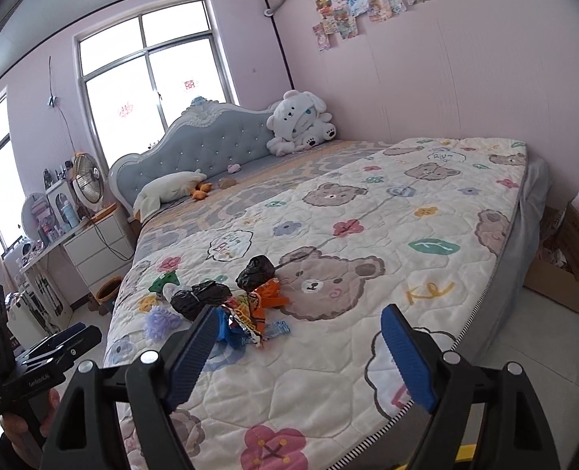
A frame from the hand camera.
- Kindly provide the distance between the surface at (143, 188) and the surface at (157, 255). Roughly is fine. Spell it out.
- One thousand three hundred nine millimetres.
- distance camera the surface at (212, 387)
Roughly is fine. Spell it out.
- Two hundred eighty-four millimetres.
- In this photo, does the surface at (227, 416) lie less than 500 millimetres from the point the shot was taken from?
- Yes.
